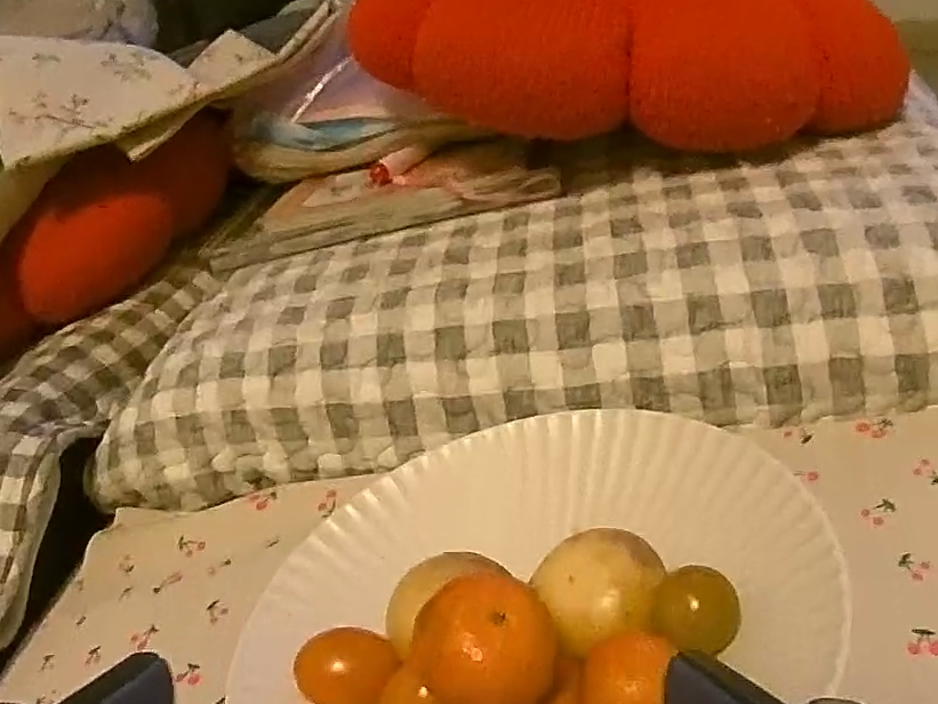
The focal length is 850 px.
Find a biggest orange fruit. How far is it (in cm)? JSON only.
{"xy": [484, 639], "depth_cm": 22.9}
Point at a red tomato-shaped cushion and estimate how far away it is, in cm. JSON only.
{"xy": [695, 31], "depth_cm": 39.1}
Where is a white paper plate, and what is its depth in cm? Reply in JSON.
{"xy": [523, 485], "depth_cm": 34.4}
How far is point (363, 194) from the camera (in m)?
0.556
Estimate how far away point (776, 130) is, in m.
0.408
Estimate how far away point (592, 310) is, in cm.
38.5
